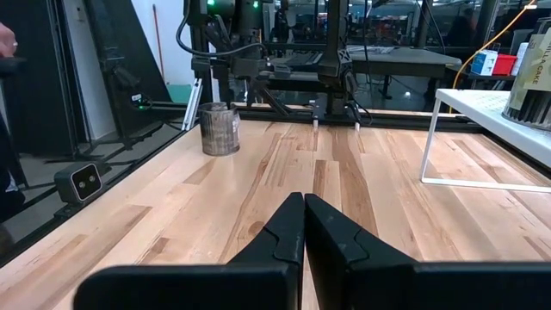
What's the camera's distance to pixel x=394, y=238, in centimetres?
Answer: Somewhere near 34.6 cm.
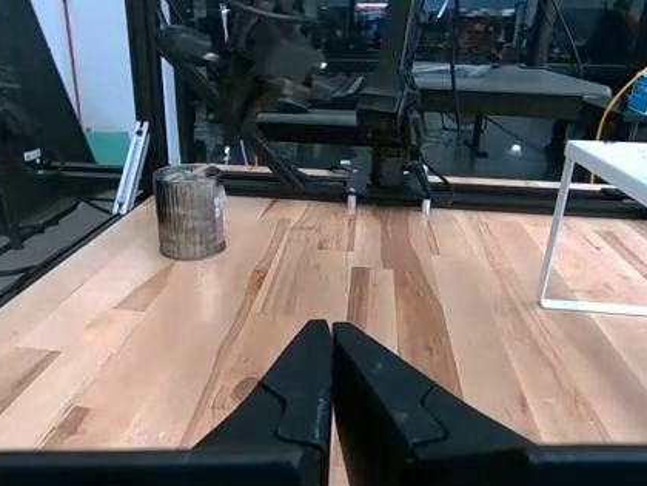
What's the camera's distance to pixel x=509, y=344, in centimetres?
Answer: Somewhere near 42.6 cm.
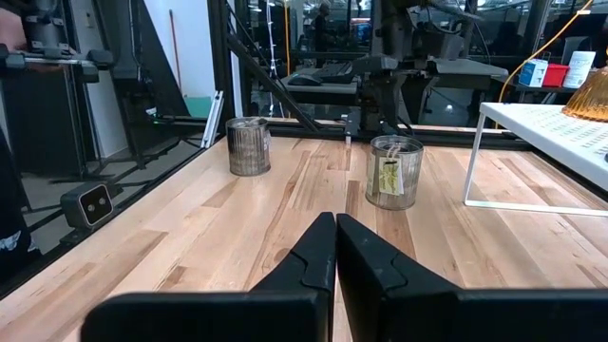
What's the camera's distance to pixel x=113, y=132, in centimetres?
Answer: Somewhere near 286.8 cm.
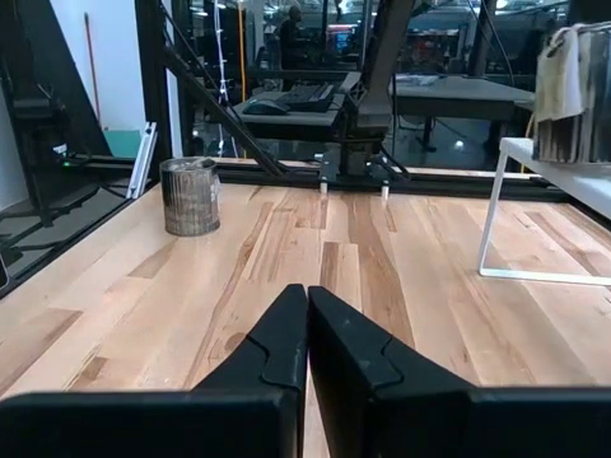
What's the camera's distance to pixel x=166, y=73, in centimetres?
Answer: Somewhere near 69.8 cm.
